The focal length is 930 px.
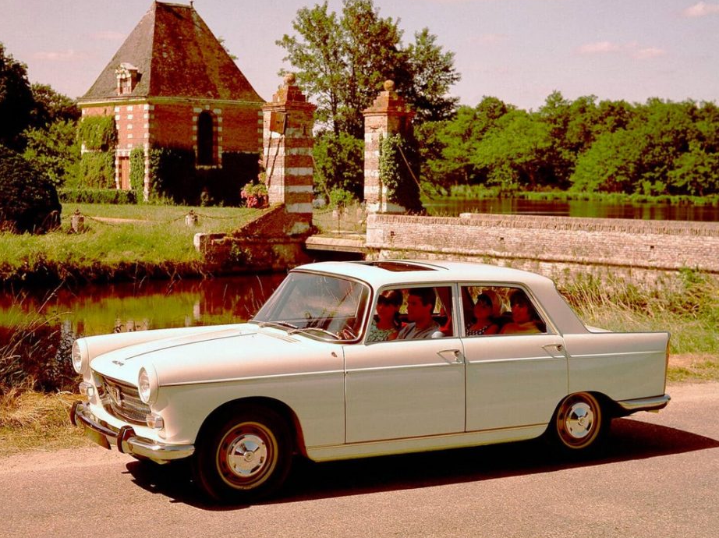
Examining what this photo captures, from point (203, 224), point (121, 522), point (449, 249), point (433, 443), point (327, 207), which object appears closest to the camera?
point (121, 522)

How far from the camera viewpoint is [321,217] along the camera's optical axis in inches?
1361

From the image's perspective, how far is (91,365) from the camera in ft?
19.9

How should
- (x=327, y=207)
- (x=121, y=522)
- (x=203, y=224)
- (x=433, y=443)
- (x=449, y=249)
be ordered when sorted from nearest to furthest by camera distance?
1. (x=121, y=522)
2. (x=433, y=443)
3. (x=449, y=249)
4. (x=203, y=224)
5. (x=327, y=207)

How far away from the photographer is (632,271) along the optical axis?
20.9 meters

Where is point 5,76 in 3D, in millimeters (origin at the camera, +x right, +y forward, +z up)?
(-21672, 56599, 11802)

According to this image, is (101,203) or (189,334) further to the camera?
(101,203)

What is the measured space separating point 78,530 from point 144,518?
1.23 ft

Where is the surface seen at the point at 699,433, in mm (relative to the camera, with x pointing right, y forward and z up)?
(2740, 7457, -1321)

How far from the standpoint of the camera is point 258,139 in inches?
1897

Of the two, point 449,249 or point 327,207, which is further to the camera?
point 327,207

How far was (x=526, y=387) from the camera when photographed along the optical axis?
21.0 feet

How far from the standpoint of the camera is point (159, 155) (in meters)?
44.3

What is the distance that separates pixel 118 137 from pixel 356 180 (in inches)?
488

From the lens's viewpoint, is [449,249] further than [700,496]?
Yes

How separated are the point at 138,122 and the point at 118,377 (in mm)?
40730

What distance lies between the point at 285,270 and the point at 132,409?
2386 cm

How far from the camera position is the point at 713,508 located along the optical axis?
5467 millimetres

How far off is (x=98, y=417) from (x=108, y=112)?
42638 millimetres

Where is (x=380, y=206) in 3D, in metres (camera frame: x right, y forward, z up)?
(0.64, 28.58, 1.94)

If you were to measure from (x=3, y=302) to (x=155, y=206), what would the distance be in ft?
63.7

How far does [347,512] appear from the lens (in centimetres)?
539

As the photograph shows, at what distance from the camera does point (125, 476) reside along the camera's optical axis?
19.8 ft
